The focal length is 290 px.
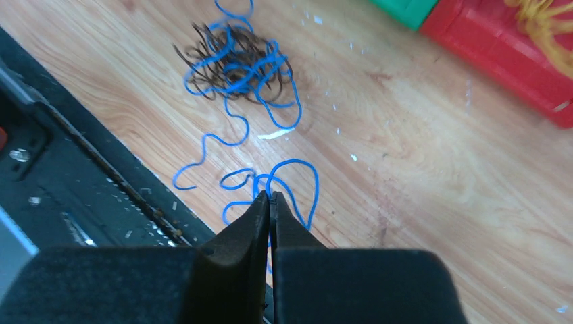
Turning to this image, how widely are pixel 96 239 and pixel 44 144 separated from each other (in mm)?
120

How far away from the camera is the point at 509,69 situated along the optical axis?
19.3 centimetres

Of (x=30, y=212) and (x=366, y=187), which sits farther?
(x=30, y=212)

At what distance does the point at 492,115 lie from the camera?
22.6 centimetres

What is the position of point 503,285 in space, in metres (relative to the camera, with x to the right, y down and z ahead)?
(0.171, 0.098, 0.224)

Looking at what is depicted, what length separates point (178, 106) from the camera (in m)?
0.28

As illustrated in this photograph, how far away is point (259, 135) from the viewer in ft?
0.88

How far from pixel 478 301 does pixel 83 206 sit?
14.98 inches

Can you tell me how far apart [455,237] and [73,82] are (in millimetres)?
403

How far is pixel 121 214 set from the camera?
0.30 metres

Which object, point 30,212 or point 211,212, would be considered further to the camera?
point 30,212

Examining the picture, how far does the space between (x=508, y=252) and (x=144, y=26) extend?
38.6 centimetres

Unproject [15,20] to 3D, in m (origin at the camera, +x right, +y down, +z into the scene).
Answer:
(-0.308, -0.160, 0.331)

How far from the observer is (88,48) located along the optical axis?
309 mm

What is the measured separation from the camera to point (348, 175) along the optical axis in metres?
0.25

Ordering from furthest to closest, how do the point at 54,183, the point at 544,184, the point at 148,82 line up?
the point at 54,183 > the point at 148,82 > the point at 544,184

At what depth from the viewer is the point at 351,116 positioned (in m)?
0.25

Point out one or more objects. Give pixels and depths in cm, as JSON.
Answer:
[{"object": "black base rail", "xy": [81, 182], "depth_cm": 30.8}, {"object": "red bin", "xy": [500, 61], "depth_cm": 19.3}]
